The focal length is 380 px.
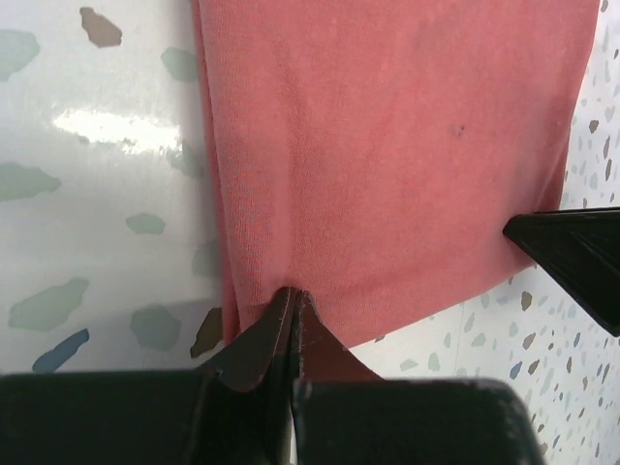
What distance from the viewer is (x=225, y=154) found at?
12.7 cm

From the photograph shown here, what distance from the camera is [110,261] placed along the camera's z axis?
0.115 meters

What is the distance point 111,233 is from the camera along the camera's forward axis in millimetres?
114

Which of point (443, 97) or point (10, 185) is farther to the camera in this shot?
point (443, 97)

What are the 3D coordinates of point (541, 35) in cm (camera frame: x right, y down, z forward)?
(13.5, -12.0, 22.4)

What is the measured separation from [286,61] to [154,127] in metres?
0.052

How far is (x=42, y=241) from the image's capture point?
0.104 m

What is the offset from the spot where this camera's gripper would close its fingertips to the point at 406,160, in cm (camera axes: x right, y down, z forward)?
(5.0, -6.0, 2.9)

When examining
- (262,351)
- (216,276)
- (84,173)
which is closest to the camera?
(262,351)

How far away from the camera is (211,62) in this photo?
120mm

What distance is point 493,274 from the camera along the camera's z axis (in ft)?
0.777

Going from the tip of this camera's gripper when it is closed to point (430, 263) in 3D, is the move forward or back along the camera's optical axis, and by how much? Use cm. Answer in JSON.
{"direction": "forward", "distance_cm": 5.0}

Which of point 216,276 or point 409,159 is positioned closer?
point 216,276

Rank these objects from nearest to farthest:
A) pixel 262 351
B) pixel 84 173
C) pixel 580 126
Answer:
pixel 262 351 < pixel 84 173 < pixel 580 126

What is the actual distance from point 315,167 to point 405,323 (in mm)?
97

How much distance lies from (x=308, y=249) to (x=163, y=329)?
6.1cm

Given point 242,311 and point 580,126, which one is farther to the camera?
point 580,126

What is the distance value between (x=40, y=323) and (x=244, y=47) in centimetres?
10.4

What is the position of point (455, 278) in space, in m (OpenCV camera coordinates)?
(0.080, 0.024, 0.215)

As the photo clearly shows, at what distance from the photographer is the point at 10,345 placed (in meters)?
0.103

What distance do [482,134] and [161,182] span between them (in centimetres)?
17.0

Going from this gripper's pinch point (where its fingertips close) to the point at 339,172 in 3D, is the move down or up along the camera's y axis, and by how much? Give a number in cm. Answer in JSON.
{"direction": "up", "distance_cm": 5.0}

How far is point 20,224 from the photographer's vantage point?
10.0 cm

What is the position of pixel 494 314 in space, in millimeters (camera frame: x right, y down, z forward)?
(123, 54, 260)

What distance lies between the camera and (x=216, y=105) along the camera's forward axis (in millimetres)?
123

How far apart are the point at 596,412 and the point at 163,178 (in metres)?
0.538

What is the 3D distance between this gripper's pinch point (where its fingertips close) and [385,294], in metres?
0.053
